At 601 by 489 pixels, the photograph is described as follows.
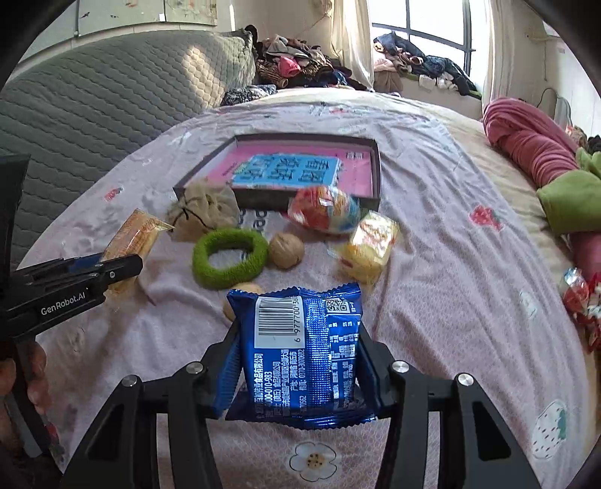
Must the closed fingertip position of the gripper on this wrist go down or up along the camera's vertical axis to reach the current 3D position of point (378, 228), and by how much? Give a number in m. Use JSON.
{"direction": "up", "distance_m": 0.071}

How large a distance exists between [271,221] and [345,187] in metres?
0.124

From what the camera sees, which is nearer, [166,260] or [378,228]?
[378,228]

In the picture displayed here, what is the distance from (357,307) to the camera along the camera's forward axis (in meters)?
0.104

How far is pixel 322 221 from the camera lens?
0.225 m

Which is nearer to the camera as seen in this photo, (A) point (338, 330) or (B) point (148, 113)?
(A) point (338, 330)

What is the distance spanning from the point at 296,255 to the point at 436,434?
0.190 meters

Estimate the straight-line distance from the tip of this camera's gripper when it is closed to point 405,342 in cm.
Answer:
8.9

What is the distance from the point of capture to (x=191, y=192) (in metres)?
0.254

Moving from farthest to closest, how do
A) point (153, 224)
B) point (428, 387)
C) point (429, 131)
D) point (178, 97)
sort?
1. point (178, 97)
2. point (429, 131)
3. point (153, 224)
4. point (428, 387)

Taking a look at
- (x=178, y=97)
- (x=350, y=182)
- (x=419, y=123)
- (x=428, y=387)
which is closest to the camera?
(x=428, y=387)

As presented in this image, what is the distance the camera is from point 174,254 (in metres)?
0.244

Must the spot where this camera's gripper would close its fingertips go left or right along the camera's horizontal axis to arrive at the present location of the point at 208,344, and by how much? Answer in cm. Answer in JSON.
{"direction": "left", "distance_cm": 7.1}

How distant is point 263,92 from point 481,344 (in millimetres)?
1478

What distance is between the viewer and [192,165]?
42.5 cm

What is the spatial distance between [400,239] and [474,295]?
10.4 centimetres

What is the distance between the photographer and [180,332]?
0.171 metres

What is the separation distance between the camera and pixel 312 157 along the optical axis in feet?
1.300

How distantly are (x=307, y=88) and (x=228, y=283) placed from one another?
5.547ft

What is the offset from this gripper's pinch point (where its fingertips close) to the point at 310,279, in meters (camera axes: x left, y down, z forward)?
(-0.010, -0.022, 0.076)

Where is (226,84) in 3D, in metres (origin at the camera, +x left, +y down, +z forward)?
(0.424, -1.054, 1.007)

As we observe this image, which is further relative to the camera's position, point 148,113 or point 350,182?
point 148,113

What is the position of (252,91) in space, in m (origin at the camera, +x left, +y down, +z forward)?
(0.256, -0.953, 1.009)

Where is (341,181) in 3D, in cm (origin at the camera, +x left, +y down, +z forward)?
(-6.6, -12.5, 33.3)

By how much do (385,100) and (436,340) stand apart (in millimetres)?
1322

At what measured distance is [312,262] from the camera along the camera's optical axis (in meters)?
0.220

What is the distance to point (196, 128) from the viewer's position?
2.034ft
